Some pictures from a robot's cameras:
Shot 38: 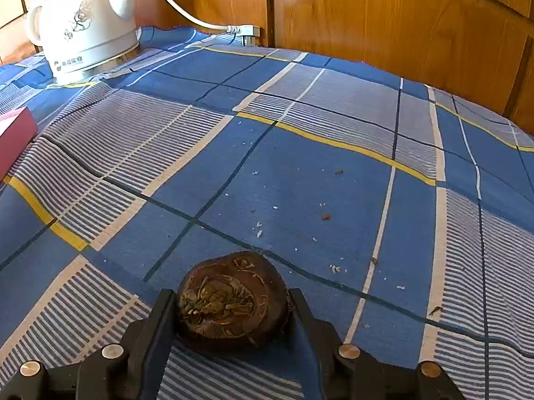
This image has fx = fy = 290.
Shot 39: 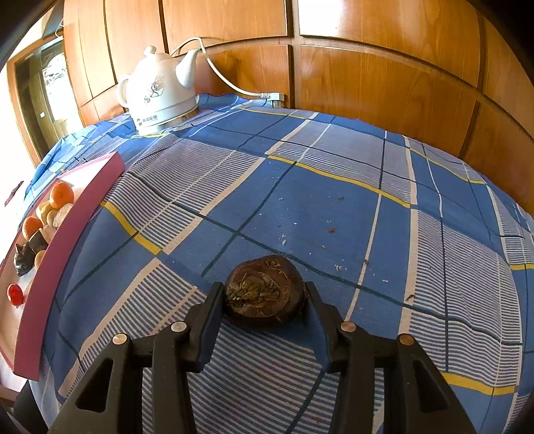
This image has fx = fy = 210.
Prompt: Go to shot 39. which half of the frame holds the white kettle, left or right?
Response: Left

